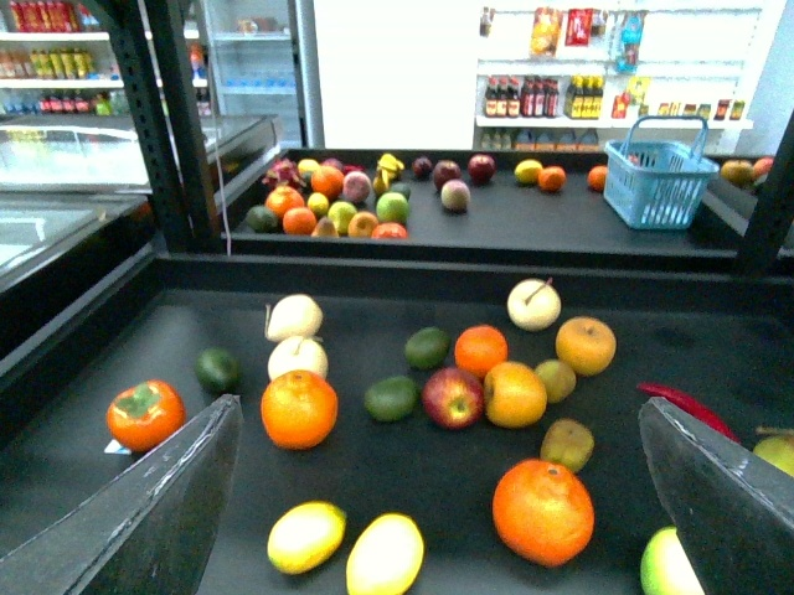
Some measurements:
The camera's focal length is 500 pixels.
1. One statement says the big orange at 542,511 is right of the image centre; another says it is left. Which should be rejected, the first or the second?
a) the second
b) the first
a) the second
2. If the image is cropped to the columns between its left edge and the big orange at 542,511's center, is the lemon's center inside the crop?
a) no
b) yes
b) yes
